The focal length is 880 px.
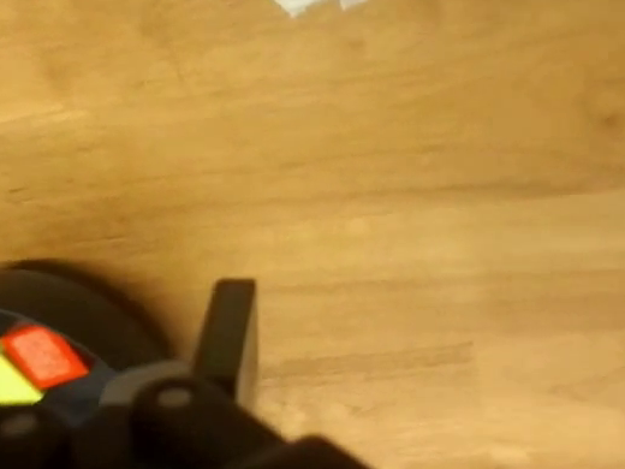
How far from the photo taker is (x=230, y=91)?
39.8 cm

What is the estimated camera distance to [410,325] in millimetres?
445

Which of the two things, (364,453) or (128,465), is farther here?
(364,453)

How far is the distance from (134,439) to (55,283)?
0.36 m

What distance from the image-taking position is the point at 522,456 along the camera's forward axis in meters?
0.48

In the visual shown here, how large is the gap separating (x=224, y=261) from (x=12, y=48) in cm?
14.3

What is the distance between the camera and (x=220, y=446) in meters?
0.10

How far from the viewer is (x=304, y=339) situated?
18.33 inches

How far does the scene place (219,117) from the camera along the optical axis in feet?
1.33

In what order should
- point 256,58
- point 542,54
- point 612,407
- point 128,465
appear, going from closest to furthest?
point 128,465
point 542,54
point 256,58
point 612,407

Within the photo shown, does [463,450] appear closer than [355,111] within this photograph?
No

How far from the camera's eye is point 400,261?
0.43 metres

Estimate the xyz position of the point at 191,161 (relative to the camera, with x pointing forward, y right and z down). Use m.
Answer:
(0.422, -0.058, -0.035)

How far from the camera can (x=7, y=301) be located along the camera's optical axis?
17.23 inches

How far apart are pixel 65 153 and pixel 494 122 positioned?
20.8 cm

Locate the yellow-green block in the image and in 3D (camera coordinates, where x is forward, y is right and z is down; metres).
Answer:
(5, 377), at (0.484, -0.167, 0.077)

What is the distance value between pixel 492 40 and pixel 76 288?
24.2 cm

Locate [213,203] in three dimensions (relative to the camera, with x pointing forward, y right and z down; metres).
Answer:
(0.432, -0.049, -0.015)
